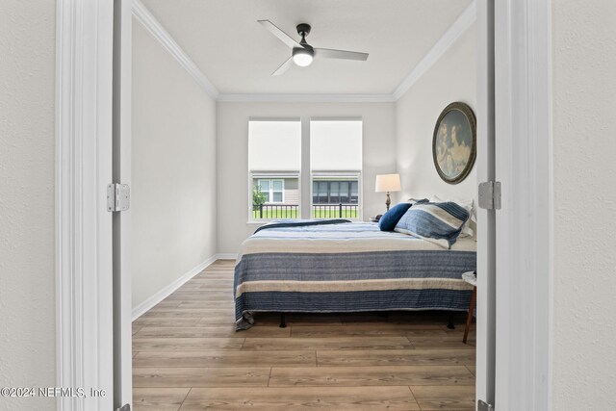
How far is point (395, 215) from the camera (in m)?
3.277
